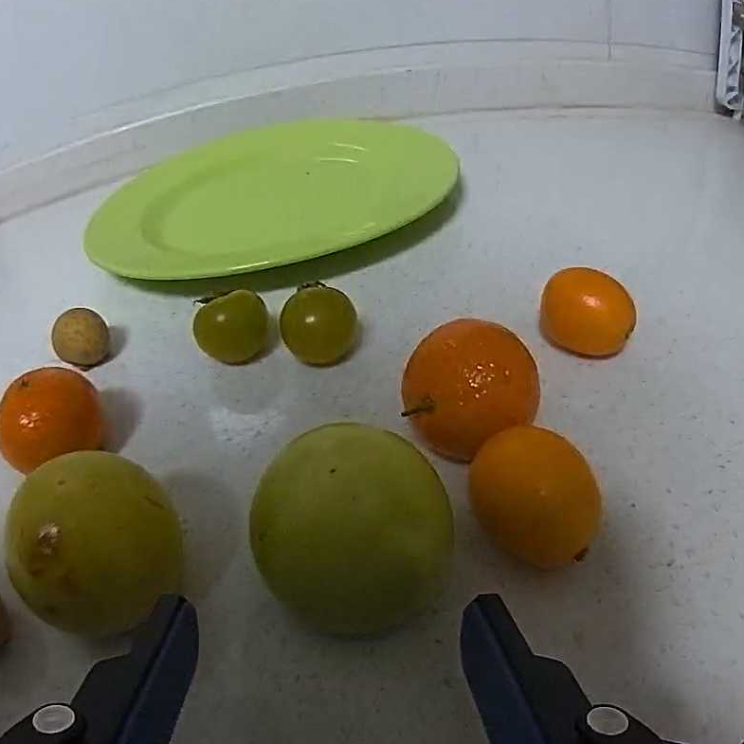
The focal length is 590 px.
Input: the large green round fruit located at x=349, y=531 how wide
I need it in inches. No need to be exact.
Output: 2 inches.
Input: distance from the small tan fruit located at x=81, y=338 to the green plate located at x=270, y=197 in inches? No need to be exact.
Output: 6 inches.
